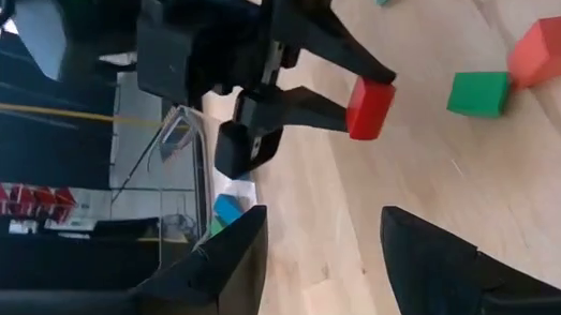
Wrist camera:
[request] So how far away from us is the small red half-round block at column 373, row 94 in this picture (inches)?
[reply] 7.6 in
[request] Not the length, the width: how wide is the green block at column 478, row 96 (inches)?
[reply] 1.5 in
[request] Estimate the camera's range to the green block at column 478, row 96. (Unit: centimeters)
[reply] 24.6 cm
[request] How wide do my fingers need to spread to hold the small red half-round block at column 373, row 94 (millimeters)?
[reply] 24 mm
